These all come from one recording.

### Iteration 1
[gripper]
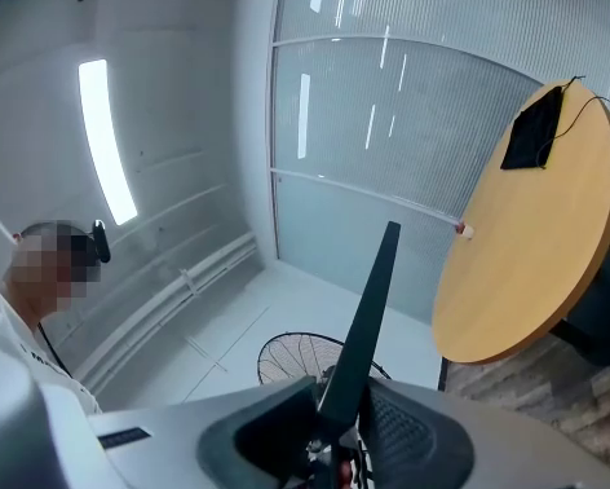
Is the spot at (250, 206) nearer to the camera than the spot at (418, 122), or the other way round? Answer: the spot at (418, 122)
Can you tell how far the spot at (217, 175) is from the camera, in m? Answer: 2.46 m
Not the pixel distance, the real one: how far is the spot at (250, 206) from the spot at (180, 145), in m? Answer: 1.13 m

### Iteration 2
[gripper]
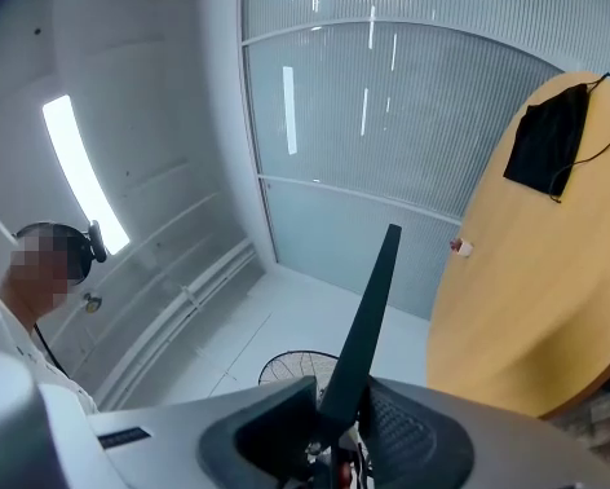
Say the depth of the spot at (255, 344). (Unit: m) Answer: 1.95 m
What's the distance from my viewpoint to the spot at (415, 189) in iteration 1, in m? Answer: 1.32 m
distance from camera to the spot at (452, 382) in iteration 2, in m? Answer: 0.33 m
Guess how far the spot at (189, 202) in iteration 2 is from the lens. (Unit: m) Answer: 2.41 m
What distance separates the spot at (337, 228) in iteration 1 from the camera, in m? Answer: 1.88 m
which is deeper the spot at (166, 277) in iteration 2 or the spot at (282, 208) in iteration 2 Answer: the spot at (166, 277) in iteration 2
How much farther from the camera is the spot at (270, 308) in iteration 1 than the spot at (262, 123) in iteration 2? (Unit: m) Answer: 0.65 m
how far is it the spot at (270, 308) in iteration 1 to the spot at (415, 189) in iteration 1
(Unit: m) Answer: 1.92 m
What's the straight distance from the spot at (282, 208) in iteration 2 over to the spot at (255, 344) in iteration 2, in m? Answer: 1.47 m
